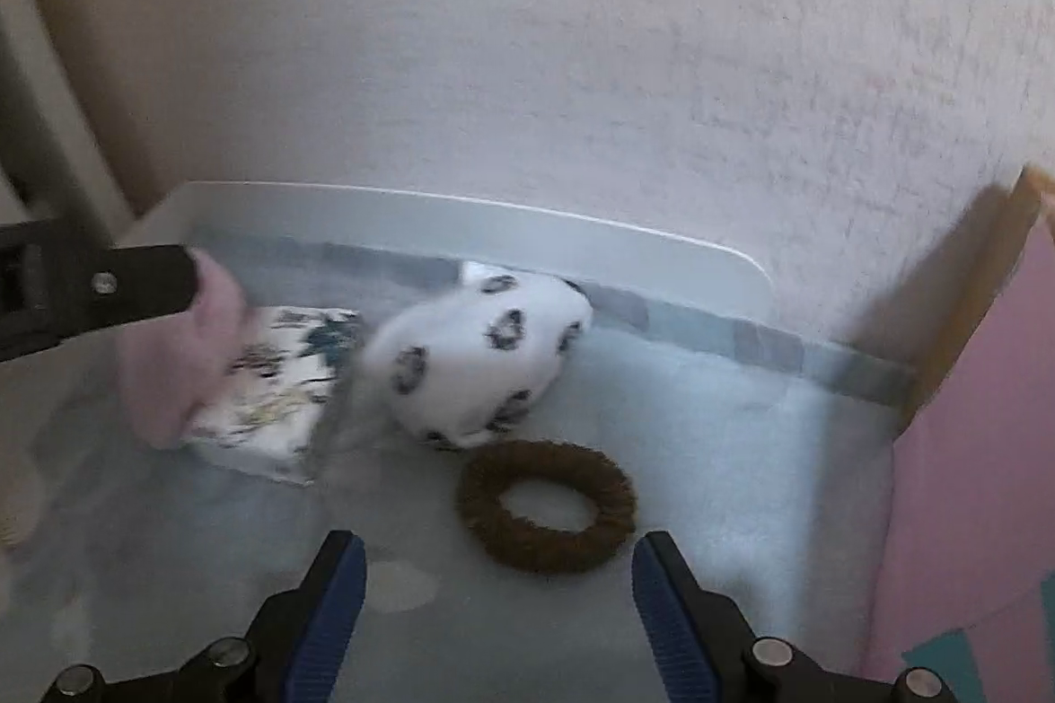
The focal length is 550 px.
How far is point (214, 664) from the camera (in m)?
0.069
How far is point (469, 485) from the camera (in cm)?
16.2
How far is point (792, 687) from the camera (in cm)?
6.3
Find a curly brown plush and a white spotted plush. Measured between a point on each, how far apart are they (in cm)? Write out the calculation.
Curly brown plush: pixel (517, 541), depth ≈ 15.1 cm
White spotted plush: pixel (461, 363), depth ≈ 16.8 cm
Gap in the image plane ≈ 5.3 cm
Depth gap = 16.8 − 15.1 = 1.7 cm
Distance = √(gap in the image plane² + depth gap²) = √(5.3² + 1.7²) = 5.6 cm
